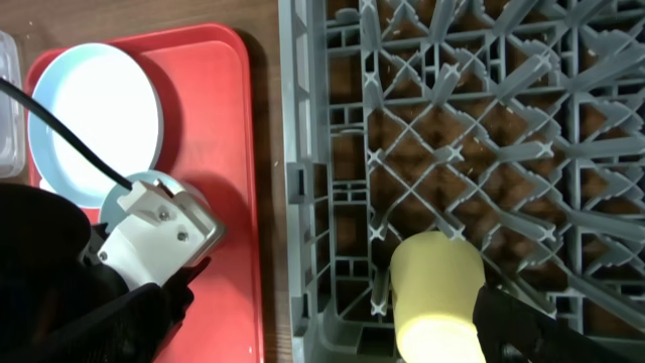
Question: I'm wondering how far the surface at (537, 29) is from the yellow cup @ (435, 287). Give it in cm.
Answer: 22.1

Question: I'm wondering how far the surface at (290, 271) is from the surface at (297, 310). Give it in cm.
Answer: 3.1

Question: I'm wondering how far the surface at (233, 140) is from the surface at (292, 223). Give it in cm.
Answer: 15.7

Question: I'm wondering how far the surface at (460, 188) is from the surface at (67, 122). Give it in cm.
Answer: 45.4

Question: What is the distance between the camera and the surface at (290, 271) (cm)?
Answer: 23.0

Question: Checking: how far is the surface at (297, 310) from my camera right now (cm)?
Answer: 23.7

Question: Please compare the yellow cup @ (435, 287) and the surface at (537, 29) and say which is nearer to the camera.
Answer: yellow cup @ (435, 287)

